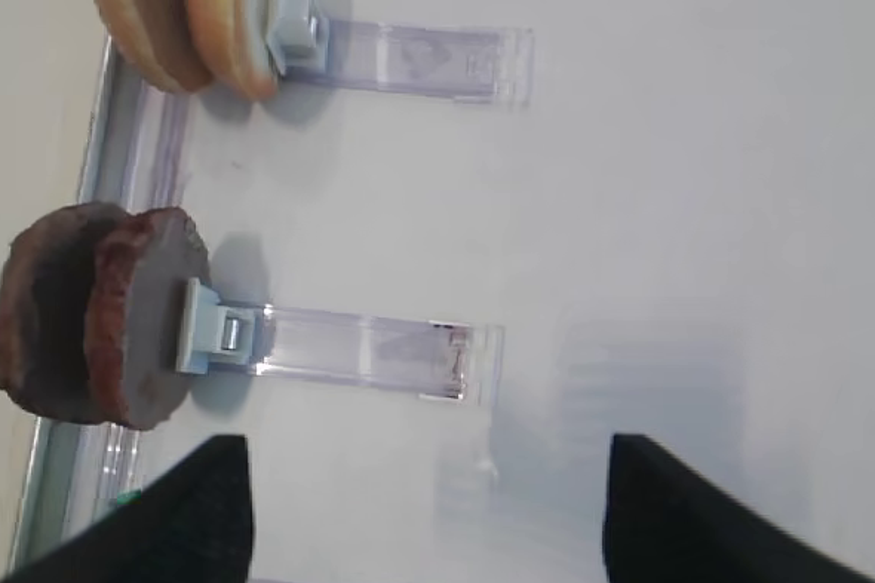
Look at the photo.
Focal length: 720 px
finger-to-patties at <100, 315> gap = 17 cm
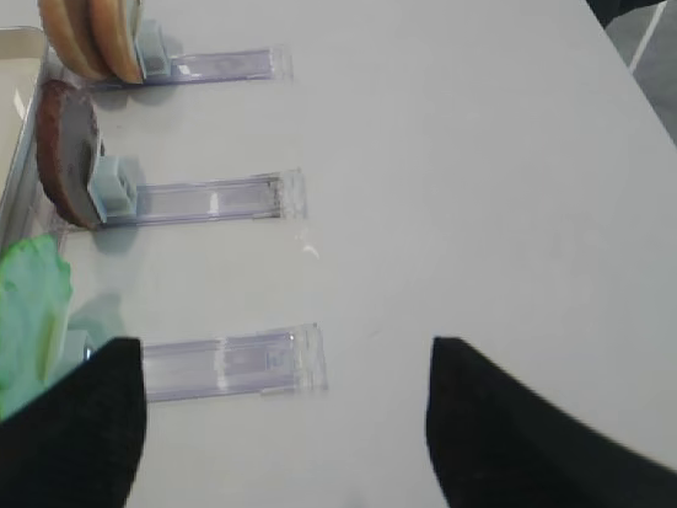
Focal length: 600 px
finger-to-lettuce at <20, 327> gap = 19 cm
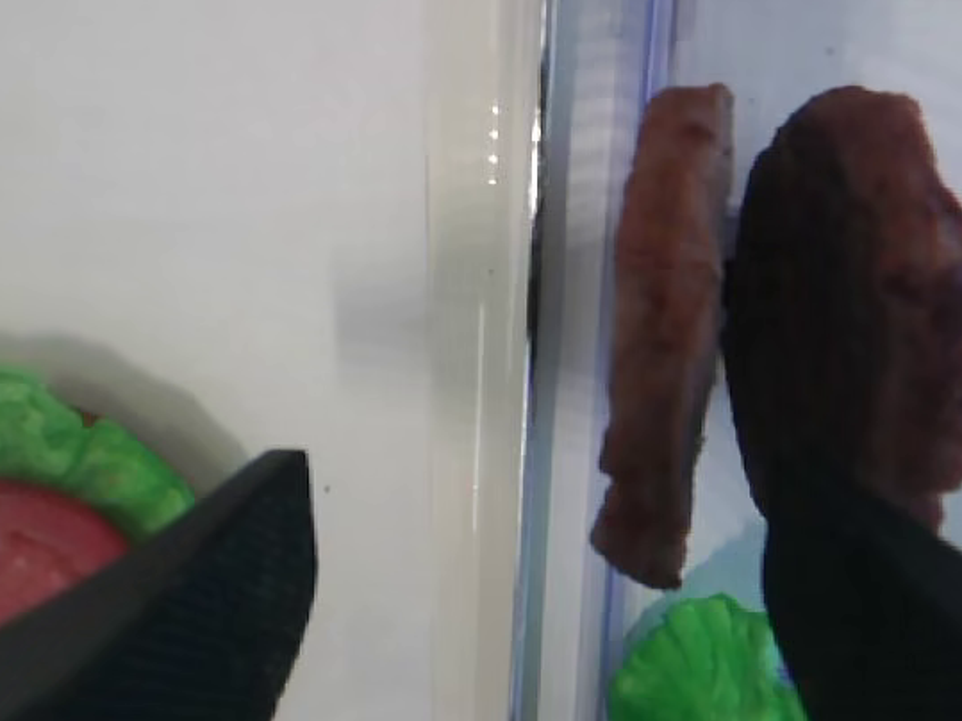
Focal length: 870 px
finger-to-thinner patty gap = 3 cm
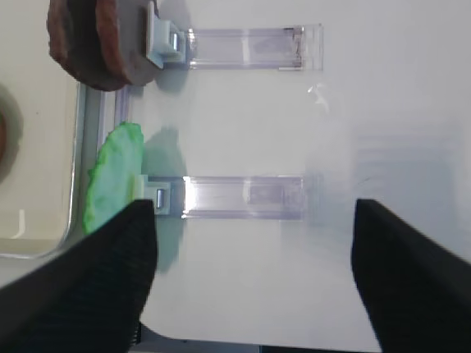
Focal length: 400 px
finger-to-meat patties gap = 20 cm
